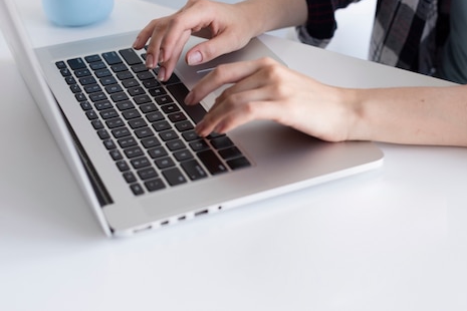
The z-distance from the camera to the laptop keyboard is 1135 millimetres.
